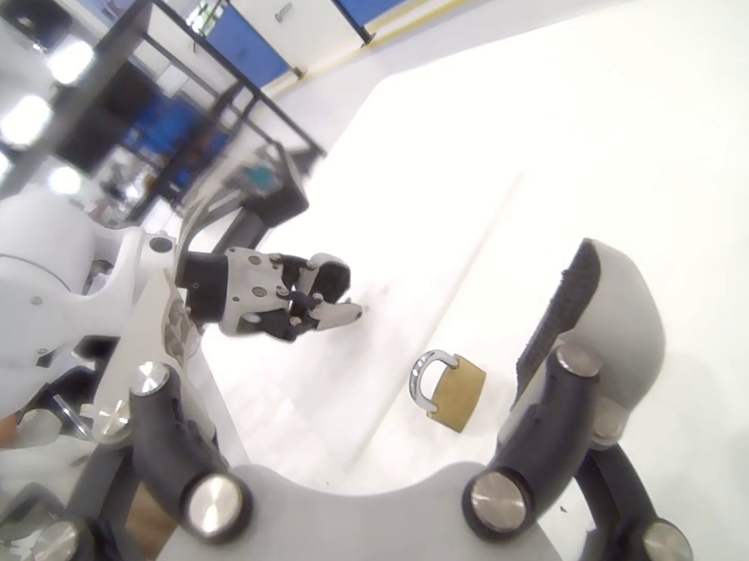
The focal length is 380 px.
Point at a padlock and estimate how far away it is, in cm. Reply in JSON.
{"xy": [450, 388], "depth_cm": 24.3}
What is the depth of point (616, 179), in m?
0.265
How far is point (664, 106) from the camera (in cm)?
26.7
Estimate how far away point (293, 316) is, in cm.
32.3
